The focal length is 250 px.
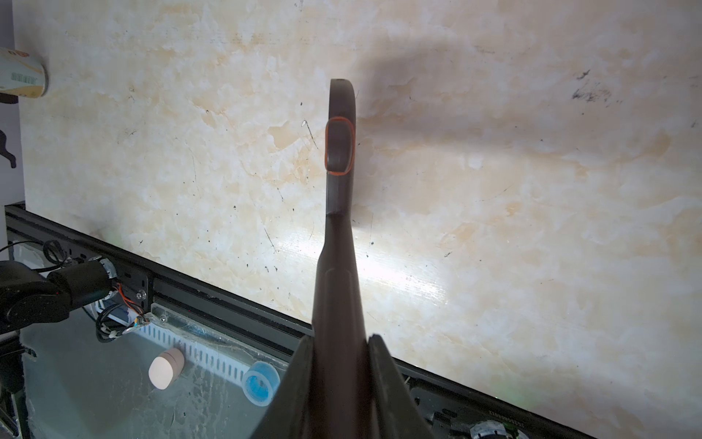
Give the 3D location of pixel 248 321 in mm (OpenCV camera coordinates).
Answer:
(-131, 150, 350)

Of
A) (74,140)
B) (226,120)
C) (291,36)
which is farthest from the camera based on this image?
(74,140)

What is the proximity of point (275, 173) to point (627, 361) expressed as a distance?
1.295ft

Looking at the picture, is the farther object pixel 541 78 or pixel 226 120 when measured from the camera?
pixel 226 120

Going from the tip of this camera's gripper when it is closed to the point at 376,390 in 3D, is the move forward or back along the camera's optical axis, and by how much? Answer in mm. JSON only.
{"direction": "back", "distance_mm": 24}

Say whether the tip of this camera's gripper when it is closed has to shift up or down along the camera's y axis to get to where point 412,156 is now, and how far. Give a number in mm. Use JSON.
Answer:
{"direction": "up", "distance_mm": 102}

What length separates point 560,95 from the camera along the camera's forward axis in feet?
0.710

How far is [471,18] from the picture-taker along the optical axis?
22.9 cm

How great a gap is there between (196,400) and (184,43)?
503mm

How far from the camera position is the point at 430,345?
279 mm

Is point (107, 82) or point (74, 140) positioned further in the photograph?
point (74, 140)

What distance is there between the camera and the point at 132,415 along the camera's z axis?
18.01 inches

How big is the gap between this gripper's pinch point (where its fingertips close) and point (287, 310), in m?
0.258

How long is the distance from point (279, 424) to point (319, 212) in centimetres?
24.5

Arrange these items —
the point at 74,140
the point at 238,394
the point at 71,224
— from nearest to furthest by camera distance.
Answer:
1. the point at 238,394
2. the point at 74,140
3. the point at 71,224

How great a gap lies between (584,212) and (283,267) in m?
0.320

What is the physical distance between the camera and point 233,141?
1.059ft

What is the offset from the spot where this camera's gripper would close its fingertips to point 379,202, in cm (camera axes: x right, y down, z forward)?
(4.4, -5.7, 18.2)

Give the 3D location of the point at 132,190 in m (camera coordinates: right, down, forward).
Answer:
(-0.330, -0.027, 0.390)

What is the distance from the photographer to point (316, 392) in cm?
7.3

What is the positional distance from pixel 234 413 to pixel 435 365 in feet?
1.031

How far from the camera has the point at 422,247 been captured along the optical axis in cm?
26.8

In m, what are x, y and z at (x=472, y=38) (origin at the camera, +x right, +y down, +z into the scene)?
(0.124, -0.149, 0.231)

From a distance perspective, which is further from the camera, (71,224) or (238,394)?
(71,224)

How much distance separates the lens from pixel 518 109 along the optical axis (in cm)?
22.7

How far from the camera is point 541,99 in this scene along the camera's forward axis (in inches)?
8.69

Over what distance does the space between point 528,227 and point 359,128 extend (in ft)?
0.629
